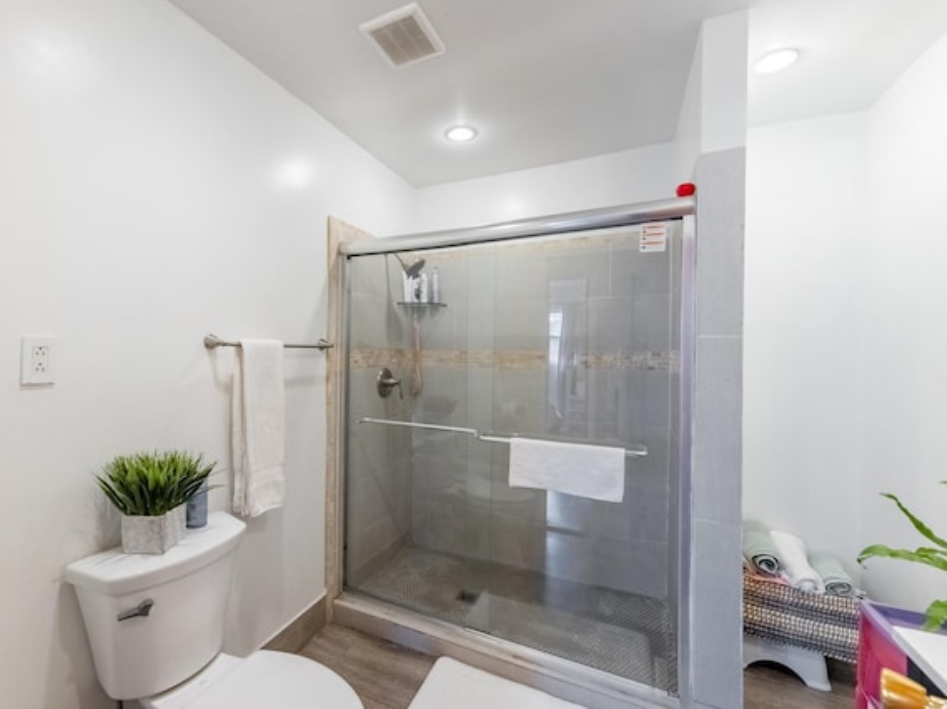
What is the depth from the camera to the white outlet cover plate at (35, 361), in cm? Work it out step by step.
Edges: (36, 336), (36, 386)
Physical span parallel to the image plane: about 12.3 cm
Span in pixels = 386 - 336 = 50 px
Focal length: about 480 px
Depth = focal length * physical span / span in pixels = 480 * 12.3 / 50 = 118.1 cm
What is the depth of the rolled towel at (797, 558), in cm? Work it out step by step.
Edges: (778, 530), (809, 591)
Physical span parallel to the image plane: about 27.3 cm
Span in pixels = sqrt((809 - 778)^2 + (591 - 530)^2) = 68 px
Depth = focal length * physical span / span in pixels = 480 * 27.3 / 68 = 192.7 cm
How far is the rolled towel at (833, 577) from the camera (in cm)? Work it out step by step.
Edges: (809, 555), (857, 594)
Physical span parallel to the image plane: about 24.6 cm
Span in pixels = sqrt((857 - 809)^2 + (594 - 555)^2) = 62 px
Depth = focal length * physical span / span in pixels = 480 * 24.6 / 62 = 190.5 cm
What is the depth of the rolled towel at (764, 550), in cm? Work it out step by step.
Edges: (749, 518), (768, 575)
Physical span parallel to the image plane: about 24.4 cm
Span in pixels = sqrt((768 - 749)^2 + (575 - 518)^2) = 60 px
Depth = focal length * physical span / span in pixels = 480 * 24.4 / 60 = 195.2 cm
